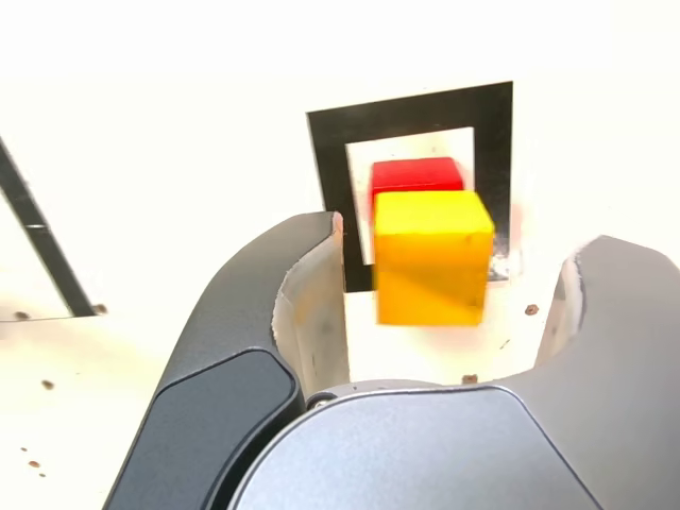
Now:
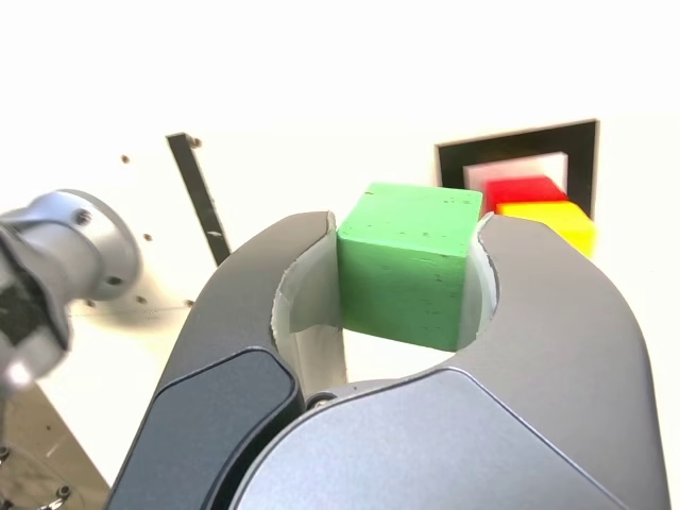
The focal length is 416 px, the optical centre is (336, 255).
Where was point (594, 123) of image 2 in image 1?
[511, 85]
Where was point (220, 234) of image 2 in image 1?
[43, 227]
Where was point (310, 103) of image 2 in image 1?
[135, 50]
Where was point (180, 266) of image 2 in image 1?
out of view
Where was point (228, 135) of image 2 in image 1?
[31, 93]
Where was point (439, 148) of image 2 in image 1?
[311, 117]
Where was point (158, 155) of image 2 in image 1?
out of view
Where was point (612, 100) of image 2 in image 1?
[531, 56]
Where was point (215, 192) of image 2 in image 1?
[27, 173]
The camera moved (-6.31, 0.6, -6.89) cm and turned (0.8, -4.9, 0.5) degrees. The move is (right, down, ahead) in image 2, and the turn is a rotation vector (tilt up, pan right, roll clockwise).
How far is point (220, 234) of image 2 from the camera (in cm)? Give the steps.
Same point in image 1: (43, 227)
Lens distortion: small
Corrected for the turn = (43, 227) rotated by (-0.8, 4.9, -0.5) degrees = (93, 236)
Shift in x = 93 − 220 = -127 px
Pixels from centre = 93 − 336 = -243 px
Depth = (focal length × move right − pixels from centre × move ahead) ÷ shift = (416 × (-6.31) − (-243) × (-6.89)) ÷ (-127) = (-2624.96 − 1674.27) ÷ (-127) = -4299.23 ÷ (-127) = 33.9 cm
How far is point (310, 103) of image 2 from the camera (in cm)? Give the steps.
Same point in image 1: (135, 50)
Lens distortion: small
Corrected for the turn = (135, 50) rotated by (-0.8, 4.9, -0.5) degrees = (177, 66)
Shift in x = 177 − 310 = -133 px
Pixels from centre = 177 − 336 = -159 px
Depth = (focal length × move right − pixels from centre × move ahead) ÷ shift = (416 × (-6.31) − (-159) × (-6.89)) ÷ (-133) = (-2624.96 − 1095.51) ÷ (-133) = -3720.47 ÷ (-133) = 28.0 cm
